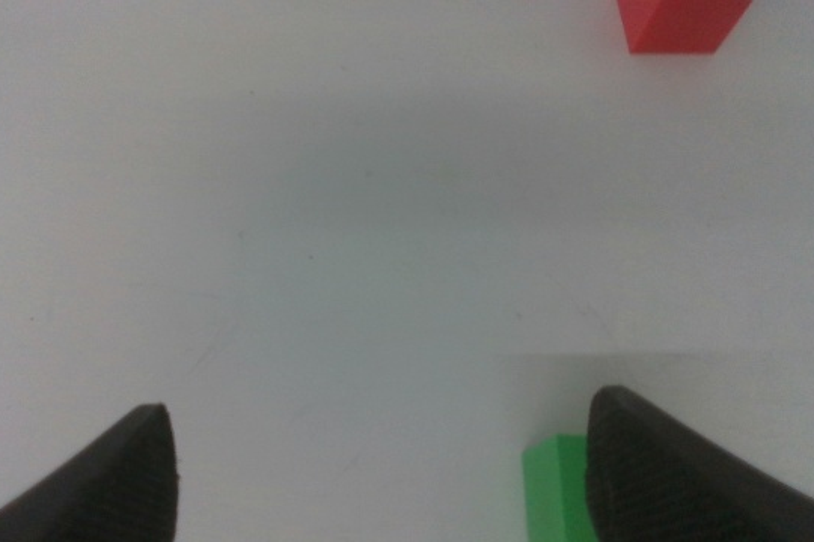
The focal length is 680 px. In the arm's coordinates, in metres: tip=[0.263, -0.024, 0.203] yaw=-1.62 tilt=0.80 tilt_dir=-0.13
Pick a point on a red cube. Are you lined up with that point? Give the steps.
Red cube: pixel (670, 24)
Spot straight below the gripper: (346, 534)
Error right in the image ≈ 0.186 m
Error up in the image ≈ 0.265 m
Image right, in the arm's axes = (cos(yaw), sin(yaw)) = (cos(-1.62), sin(-1.62)) = (-0.049, -0.999)
Image up, in the arm's axes = (-sin(yaw), cos(yaw)) = (0.999, -0.049)
Move = error right × image right + error up × image up = 0.186 × (-0.049, -0.999) + 0.265 × (0.999, -0.049) = (0.256, -0.199) m
Goal = tip + move = (0.263, -0.024) + (0.256, -0.199) = (0.519, -0.223) m
Length of the move = √(0.256² + (-0.199)²) = 0.324 m
Lined up (within 0.02 m)? 0.324 ≥ 0.02, so no
